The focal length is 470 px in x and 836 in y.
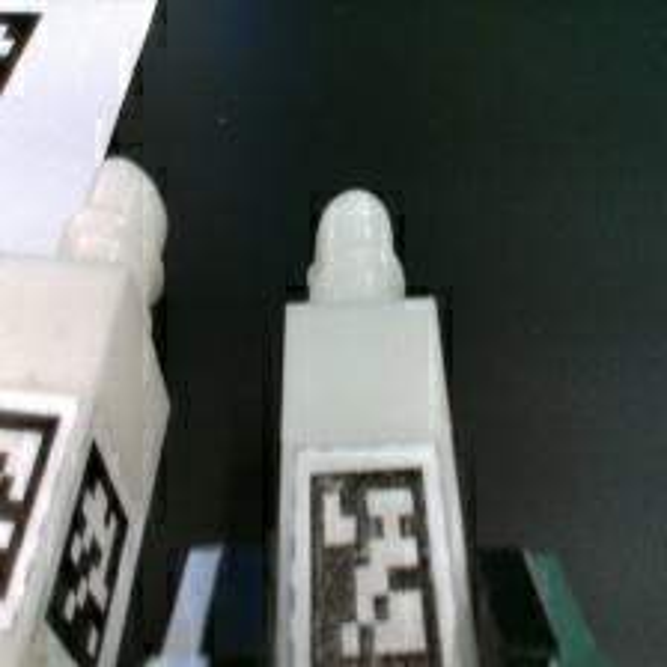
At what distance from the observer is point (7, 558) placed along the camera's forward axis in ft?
0.248

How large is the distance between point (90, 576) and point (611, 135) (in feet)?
0.554

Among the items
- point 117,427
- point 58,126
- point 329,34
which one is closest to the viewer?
point 117,427

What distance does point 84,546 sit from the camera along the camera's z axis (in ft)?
0.285

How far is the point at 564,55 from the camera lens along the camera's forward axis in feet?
0.587

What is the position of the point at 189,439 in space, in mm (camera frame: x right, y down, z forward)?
(-37, 16, 118)

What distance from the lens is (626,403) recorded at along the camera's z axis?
12.0 centimetres

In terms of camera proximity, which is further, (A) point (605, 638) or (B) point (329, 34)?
(B) point (329, 34)

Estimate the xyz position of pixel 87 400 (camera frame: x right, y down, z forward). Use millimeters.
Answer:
(-46, 8, 88)

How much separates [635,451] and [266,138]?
0.395ft

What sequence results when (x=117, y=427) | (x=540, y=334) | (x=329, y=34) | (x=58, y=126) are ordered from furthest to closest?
(x=329, y=34) > (x=58, y=126) > (x=540, y=334) > (x=117, y=427)

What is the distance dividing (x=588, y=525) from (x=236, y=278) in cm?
9.8

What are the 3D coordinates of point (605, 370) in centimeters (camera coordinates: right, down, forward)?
(7.0, 0.6, 12.4)

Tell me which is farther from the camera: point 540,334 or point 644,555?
point 540,334

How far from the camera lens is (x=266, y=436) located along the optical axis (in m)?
0.118

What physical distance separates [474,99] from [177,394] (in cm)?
11.6

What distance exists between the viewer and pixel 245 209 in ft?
0.487

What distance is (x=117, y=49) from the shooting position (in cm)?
18.2

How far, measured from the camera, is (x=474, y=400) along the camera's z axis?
0.397 feet

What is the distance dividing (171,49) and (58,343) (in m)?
0.112

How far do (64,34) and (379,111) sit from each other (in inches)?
4.98

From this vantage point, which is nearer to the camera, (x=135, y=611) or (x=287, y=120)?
(x=135, y=611)

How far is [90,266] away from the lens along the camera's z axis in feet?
0.324
